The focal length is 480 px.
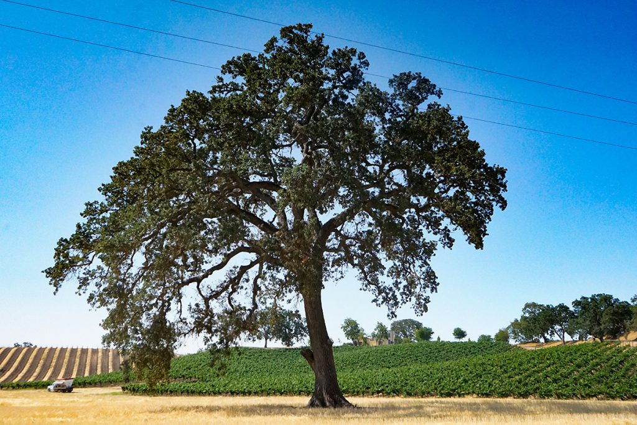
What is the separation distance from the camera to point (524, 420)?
15125 mm

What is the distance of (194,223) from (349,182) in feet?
21.4

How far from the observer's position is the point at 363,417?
659 inches

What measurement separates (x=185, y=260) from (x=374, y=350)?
47827 mm

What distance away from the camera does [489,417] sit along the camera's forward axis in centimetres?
1639

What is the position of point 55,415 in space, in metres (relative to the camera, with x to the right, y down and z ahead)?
(-10.28, 7.96, 18.83)

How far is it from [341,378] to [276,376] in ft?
40.6

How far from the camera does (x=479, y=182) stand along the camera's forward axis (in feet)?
68.9

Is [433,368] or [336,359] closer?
[433,368]

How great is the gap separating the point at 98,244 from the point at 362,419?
40.6ft

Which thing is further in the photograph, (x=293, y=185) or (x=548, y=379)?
(x=548, y=379)

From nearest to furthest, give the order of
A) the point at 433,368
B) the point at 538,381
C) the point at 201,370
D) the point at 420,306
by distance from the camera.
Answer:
1. the point at 420,306
2. the point at 538,381
3. the point at 433,368
4. the point at 201,370

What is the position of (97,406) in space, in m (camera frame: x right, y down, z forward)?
(-10.96, 9.62, 23.84)

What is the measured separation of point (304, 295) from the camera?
1998 cm

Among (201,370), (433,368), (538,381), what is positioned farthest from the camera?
(201,370)

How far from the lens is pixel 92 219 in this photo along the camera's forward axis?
2191 cm

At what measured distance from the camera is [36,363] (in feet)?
204

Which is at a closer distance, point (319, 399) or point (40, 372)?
point (319, 399)

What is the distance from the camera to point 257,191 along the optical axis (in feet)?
73.3

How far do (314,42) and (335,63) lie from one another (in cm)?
134

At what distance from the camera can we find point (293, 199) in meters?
19.1

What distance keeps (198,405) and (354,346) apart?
49493mm

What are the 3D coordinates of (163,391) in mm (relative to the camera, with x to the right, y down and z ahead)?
(-12850, 14893, 40000)
